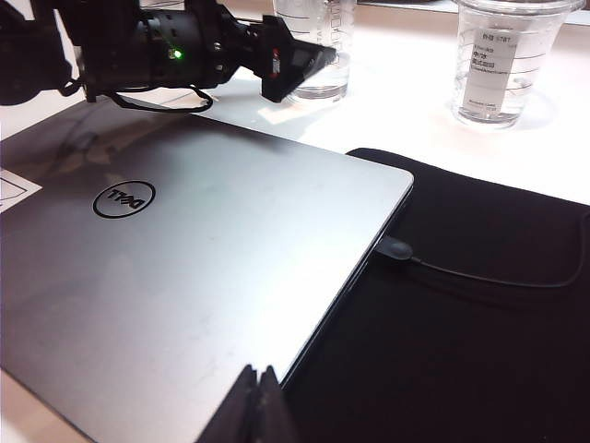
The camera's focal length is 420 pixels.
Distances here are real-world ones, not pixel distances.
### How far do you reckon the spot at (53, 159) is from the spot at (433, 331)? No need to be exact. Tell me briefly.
It comes to 12 in.

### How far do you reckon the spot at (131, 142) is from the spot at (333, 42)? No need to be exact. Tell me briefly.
It comes to 8 in.

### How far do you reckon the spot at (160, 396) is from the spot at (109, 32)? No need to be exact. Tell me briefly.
It comes to 9 in.

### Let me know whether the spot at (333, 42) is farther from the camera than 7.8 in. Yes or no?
Yes

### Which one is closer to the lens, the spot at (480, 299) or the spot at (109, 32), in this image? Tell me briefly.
The closer one is the spot at (480, 299).

